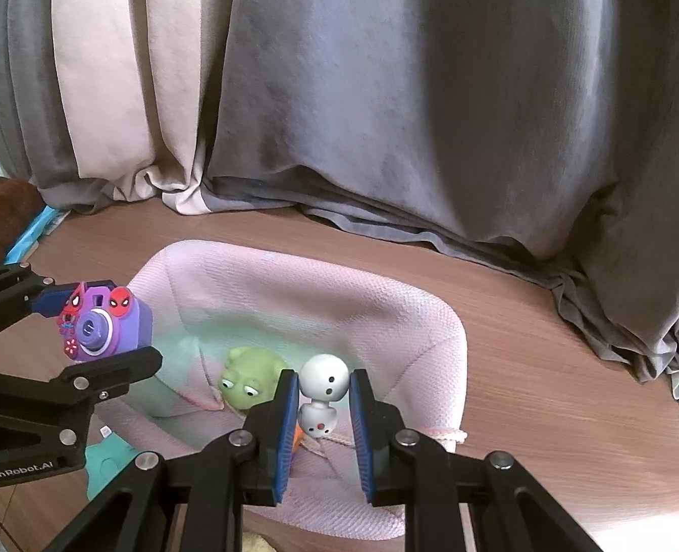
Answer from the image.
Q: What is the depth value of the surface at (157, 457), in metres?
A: 0.058 metres
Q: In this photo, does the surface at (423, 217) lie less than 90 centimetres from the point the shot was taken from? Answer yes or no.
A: yes
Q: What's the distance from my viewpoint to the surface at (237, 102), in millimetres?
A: 279 millimetres
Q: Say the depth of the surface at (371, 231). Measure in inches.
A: 16.3 inches
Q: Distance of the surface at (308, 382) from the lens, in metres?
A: 0.111 metres
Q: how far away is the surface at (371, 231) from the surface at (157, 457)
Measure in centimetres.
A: 38.1 centimetres
